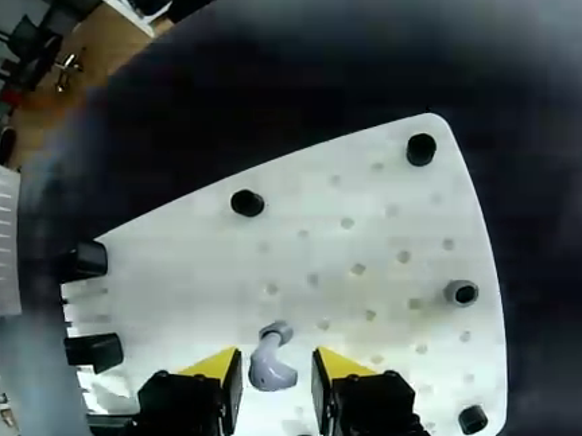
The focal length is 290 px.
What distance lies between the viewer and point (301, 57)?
0.496ft

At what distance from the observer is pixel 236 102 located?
159 mm

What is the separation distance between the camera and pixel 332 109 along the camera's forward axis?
0.456 feet

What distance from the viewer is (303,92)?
146 millimetres

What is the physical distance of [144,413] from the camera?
6.1 centimetres

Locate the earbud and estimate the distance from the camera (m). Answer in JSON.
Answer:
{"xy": [271, 355], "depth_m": 0.089}

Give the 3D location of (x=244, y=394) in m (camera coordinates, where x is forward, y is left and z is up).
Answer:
(0.121, 0.023, -0.088)

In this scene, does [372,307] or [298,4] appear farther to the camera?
[298,4]

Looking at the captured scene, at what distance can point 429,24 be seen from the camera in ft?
0.427

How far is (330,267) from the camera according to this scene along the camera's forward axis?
120mm

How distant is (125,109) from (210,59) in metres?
0.086

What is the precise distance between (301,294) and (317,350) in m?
0.027

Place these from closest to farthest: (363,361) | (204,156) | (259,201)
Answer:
1. (363,361)
2. (259,201)
3. (204,156)

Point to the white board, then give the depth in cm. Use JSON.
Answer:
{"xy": [383, 244], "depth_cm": 11.5}

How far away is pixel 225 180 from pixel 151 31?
1959 mm

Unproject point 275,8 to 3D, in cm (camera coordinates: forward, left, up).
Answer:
(16.7, 1.0, 15.4)

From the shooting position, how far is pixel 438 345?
10.0cm

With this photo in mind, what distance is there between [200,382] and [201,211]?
3.53 inches

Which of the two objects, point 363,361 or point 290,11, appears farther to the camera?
point 290,11
